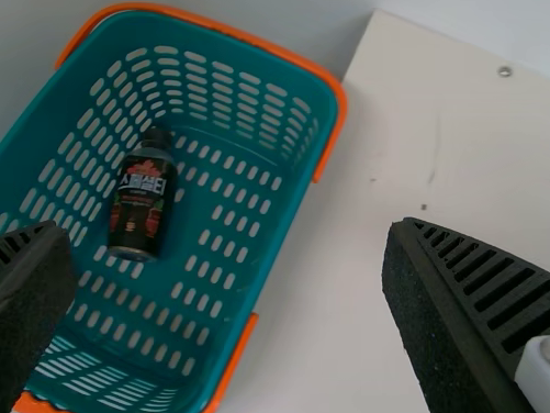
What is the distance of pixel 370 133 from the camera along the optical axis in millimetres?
464

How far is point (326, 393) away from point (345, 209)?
171 millimetres

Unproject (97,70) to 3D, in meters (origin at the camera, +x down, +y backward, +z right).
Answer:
(-0.141, -0.433, -0.185)

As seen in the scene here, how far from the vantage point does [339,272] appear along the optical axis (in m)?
0.411

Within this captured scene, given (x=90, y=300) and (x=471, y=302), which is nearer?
(x=471, y=302)

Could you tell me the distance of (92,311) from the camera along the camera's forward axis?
51.5 centimetres

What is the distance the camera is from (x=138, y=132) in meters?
0.549

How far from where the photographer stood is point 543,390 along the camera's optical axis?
62mm

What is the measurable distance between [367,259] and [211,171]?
0.265m

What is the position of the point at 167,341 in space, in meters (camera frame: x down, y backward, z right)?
(0.161, -0.511, -0.129)

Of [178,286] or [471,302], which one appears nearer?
[471,302]

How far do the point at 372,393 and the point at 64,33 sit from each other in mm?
510

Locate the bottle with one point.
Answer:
(142,196)

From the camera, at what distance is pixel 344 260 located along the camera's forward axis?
41.6 centimetres

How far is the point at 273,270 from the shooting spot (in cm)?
40.7

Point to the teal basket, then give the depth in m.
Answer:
(270,212), 0.575 m

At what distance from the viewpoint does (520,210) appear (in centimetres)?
44.9

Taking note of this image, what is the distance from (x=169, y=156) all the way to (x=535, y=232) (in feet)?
1.368

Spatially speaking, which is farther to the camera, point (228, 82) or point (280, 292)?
point (228, 82)
